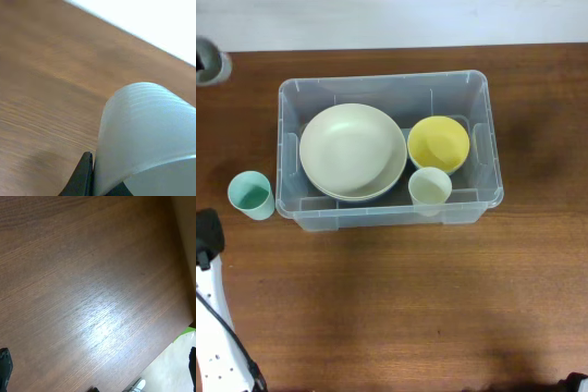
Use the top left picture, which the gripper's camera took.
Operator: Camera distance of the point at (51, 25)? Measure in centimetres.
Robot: The point at (51, 25) sits about 33.3 centimetres away.
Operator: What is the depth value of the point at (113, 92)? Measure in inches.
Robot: Its depth is about 14.0 inches.
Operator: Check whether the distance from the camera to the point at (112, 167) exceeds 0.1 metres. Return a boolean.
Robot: False
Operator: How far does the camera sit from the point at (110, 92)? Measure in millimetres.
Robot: The depth is 353 millimetres.
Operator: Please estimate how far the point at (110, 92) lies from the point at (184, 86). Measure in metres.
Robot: My estimate is 0.179 metres.
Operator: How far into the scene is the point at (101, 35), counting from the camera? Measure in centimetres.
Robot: The point at (101, 35) sits about 35.8 centimetres away.
